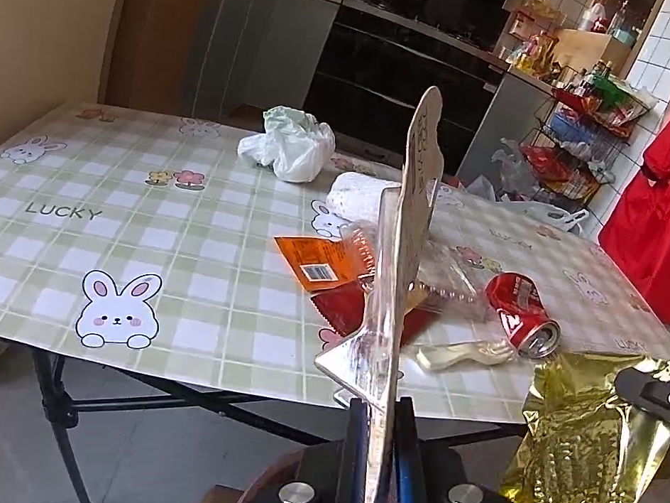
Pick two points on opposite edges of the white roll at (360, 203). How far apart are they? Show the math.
Physical span ≈ 6.0 cm
Opposite edges: (356, 223), (367, 175)
Apparent span = sqrt((367 - 356)^2 + (223 - 175)^2) = 49 px
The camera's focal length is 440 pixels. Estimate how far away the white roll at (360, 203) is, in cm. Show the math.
Distance from the camera = focal length * physical span / apparent span = 440 * 6.0 / 49 = 53.9 cm
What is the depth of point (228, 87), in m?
1.764
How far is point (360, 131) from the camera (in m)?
2.228
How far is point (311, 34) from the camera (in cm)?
189.9
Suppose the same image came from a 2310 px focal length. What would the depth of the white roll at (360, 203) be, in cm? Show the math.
Distance from the camera = focal length * physical span / apparent span = 2310 * 6.0 / 49 = 282.9 cm
